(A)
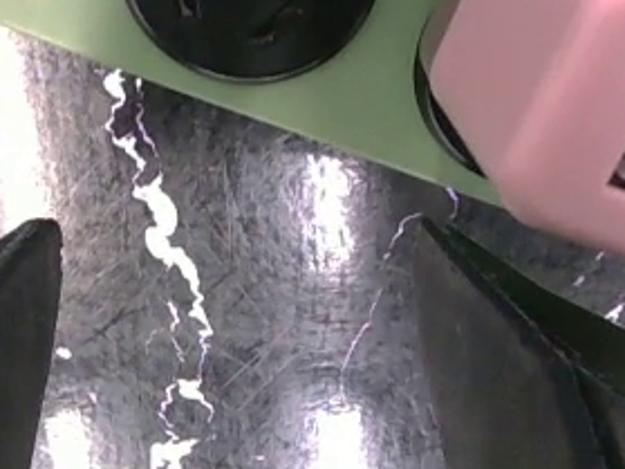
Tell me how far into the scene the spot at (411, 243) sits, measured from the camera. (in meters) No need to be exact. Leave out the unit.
0.17
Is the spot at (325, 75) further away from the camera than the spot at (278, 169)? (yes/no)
no
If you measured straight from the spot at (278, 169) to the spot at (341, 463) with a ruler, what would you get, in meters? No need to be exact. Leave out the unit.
0.07
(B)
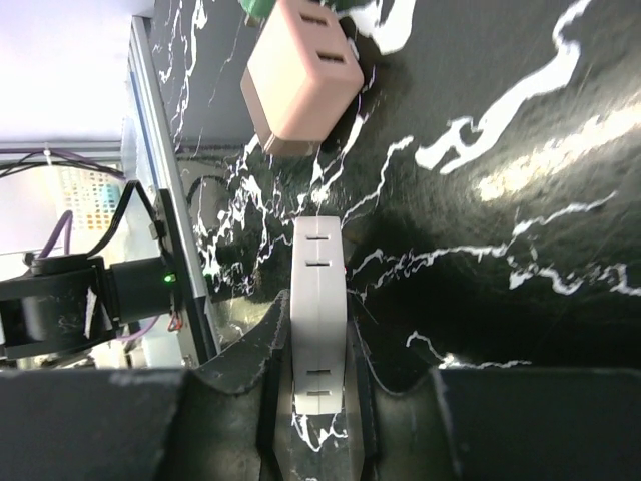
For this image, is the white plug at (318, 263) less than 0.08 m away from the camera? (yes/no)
no
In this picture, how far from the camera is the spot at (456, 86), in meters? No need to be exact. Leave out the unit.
0.11
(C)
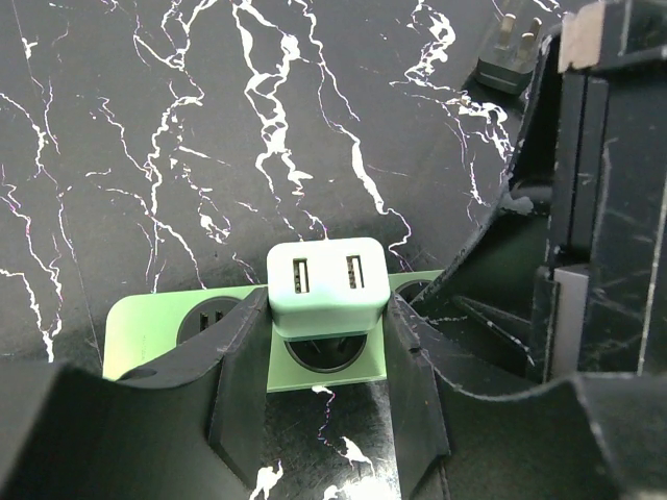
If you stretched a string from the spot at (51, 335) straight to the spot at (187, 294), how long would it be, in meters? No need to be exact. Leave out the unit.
0.08
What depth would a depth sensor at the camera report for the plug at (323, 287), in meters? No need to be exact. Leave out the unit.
0.13
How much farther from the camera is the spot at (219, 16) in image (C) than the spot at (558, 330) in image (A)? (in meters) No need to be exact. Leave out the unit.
0.17
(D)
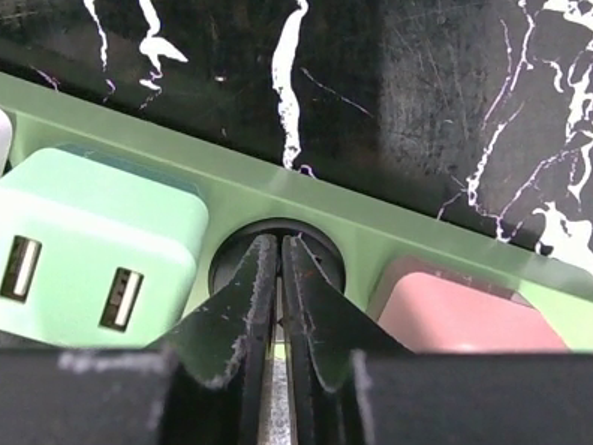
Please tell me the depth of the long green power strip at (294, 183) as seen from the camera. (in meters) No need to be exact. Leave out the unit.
0.16
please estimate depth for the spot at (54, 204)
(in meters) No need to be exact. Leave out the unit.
0.10
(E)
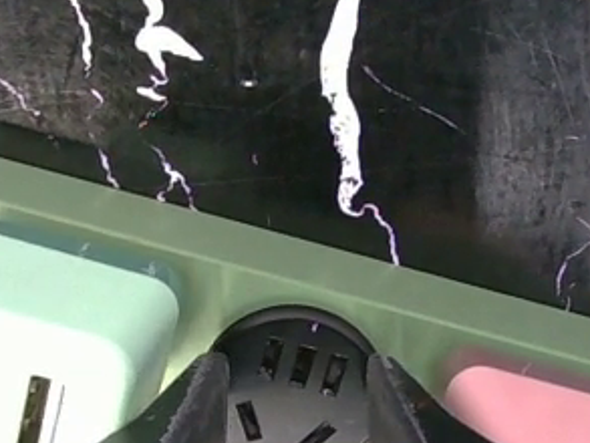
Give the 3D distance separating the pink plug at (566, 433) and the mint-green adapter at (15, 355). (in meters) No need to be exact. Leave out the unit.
0.09
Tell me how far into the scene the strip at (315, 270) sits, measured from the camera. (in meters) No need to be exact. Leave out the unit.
0.16
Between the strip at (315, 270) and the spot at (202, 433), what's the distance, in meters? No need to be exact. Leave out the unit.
0.04
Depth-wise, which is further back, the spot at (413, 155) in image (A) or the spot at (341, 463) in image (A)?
spot at (341, 463) in image (A)
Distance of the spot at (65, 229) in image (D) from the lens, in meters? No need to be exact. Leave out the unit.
0.10
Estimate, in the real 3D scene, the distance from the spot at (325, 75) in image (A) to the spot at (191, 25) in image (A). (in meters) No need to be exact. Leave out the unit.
0.02
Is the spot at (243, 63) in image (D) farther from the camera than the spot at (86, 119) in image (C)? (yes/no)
no
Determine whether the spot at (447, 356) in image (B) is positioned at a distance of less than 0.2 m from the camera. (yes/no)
yes
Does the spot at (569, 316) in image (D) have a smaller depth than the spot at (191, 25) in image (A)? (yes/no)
no
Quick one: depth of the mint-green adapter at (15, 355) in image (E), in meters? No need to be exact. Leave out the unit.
0.10
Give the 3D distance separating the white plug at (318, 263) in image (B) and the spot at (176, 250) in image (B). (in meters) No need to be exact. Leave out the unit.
0.31
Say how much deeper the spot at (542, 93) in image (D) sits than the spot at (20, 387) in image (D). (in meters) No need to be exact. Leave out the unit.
0.14
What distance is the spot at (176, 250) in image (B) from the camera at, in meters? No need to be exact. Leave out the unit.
0.40
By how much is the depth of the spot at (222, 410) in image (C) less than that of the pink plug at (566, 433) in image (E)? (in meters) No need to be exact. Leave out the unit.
0.05
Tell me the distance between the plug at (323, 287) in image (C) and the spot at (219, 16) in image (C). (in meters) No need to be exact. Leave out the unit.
0.23
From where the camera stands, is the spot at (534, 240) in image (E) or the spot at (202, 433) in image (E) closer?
spot at (202, 433) in image (E)
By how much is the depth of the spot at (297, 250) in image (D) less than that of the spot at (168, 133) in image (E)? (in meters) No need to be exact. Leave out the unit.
0.04
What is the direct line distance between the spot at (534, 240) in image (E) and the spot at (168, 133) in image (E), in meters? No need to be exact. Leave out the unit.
0.08
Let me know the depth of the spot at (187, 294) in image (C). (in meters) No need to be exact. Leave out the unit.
0.18
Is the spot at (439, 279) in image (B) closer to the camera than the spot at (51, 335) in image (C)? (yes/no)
yes
